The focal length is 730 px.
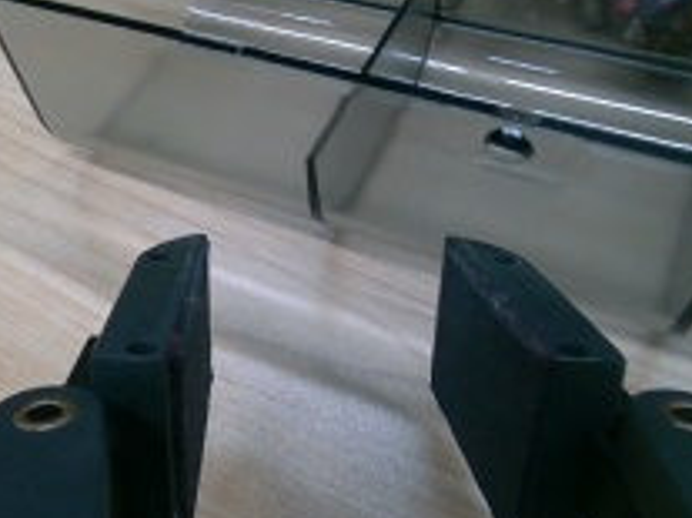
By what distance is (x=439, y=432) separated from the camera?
4.58 inches

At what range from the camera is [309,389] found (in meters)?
0.121

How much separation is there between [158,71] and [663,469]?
0.088 meters

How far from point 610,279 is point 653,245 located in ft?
0.052

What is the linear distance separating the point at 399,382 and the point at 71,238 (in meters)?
0.071

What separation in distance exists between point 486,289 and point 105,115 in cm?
8.4

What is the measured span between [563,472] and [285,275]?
0.070 metres

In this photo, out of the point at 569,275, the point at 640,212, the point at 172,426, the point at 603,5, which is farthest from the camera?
the point at 603,5

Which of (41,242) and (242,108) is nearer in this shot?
(242,108)

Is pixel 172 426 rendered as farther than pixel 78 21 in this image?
No

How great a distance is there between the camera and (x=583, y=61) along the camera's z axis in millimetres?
164

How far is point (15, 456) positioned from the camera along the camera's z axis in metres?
0.058

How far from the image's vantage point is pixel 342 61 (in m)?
0.167

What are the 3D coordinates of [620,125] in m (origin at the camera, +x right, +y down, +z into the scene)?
(0.055, -0.027, 0.153)

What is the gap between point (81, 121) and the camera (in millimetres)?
140

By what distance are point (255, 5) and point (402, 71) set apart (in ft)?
0.168

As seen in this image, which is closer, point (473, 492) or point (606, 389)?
point (606, 389)

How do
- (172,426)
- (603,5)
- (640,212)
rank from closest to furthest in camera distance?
(172,426) → (640,212) → (603,5)

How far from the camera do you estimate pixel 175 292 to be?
0.082m

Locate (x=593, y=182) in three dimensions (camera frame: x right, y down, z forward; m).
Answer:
(0.031, -0.010, 0.095)

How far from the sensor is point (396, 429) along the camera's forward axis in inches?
4.60

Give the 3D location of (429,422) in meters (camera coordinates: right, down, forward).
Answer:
(0.013, 0.026, 0.117)

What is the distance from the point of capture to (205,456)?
0.115 meters
